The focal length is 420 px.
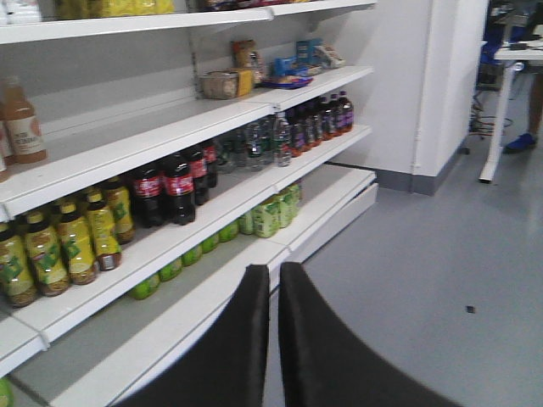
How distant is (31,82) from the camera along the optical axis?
42.38 inches

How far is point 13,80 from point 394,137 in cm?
187.9

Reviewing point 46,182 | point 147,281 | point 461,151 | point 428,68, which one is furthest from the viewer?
point 461,151

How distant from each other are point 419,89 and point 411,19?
0.341 m

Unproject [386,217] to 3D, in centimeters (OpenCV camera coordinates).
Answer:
(58.8, 13.8, 213.0)

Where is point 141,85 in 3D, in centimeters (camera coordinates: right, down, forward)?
(-41.9, -34.3, 137.2)

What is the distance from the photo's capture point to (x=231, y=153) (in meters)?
1.672

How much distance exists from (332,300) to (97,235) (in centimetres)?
88.7

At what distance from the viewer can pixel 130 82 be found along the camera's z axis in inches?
52.57

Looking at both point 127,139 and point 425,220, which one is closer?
point 127,139

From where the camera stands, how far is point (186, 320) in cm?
125.4

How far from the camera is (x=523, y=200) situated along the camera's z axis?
2234mm

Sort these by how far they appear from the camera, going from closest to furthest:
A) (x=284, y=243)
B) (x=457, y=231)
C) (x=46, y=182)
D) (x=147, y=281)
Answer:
(x=46, y=182) < (x=147, y=281) < (x=284, y=243) < (x=457, y=231)

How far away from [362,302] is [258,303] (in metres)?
1.540

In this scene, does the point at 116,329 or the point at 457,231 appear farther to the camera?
the point at 457,231

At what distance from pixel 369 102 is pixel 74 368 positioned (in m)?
1.895

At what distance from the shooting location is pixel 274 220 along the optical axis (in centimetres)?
166.9

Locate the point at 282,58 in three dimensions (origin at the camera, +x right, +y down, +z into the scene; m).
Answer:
(0.053, -0.586, 1.872)

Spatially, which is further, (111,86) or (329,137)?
(329,137)

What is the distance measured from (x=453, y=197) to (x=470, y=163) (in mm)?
587

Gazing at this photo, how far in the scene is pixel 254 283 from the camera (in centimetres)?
10.2

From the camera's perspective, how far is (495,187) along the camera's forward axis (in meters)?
2.394

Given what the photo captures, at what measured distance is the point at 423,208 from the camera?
2206 mm
